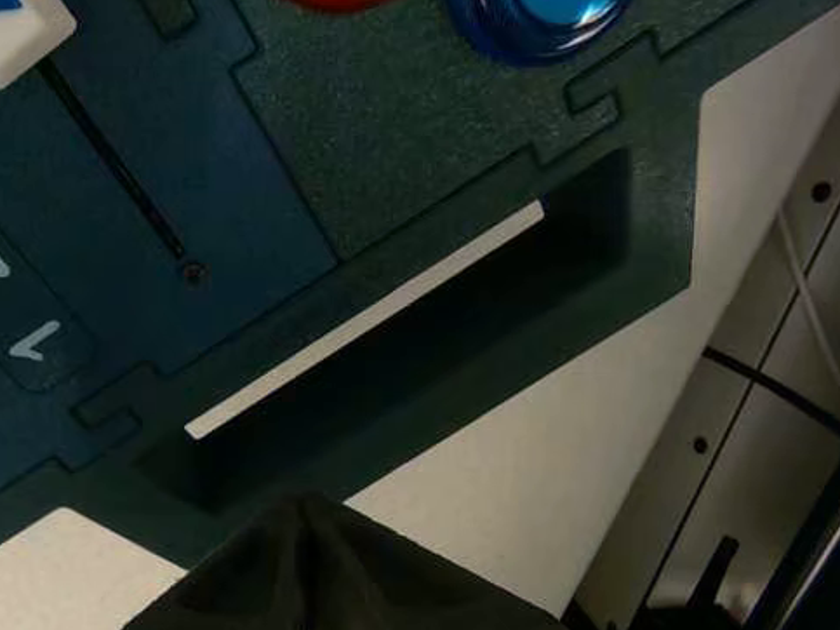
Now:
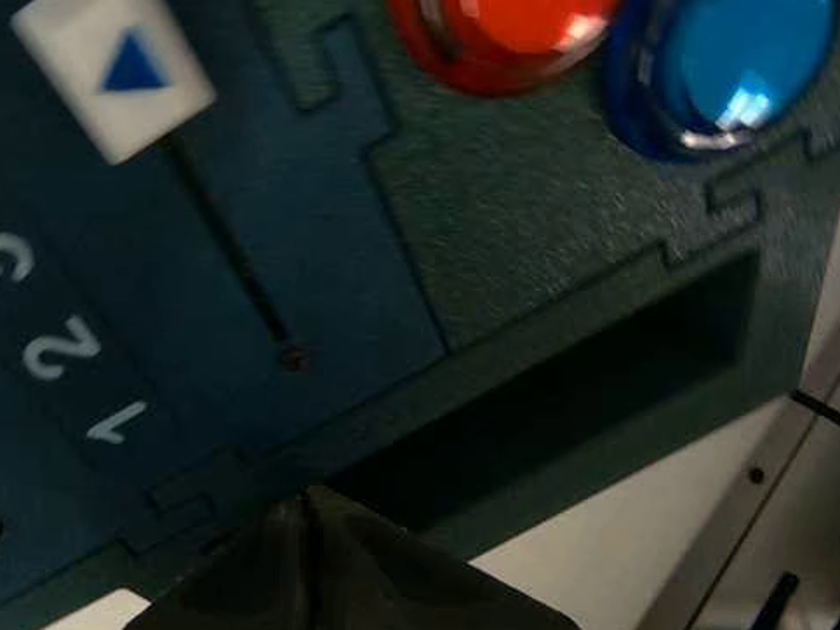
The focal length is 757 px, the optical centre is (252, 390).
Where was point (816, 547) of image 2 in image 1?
[761, 515]
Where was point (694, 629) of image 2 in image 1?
[650, 600]
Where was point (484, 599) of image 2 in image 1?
on the gripper
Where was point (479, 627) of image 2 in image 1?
on the gripper
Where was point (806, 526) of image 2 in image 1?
[749, 494]
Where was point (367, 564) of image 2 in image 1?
on the gripper
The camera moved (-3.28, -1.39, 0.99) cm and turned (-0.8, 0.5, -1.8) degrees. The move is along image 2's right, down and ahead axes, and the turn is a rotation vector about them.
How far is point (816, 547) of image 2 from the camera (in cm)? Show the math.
In image 1: (761, 515)
Lens distortion: too large to triangulate
Depth ≈ 41.7 cm
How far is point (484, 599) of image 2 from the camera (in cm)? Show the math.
In image 1: it moves with the camera, so can't triangulate
Depth ≈ 8.9 cm
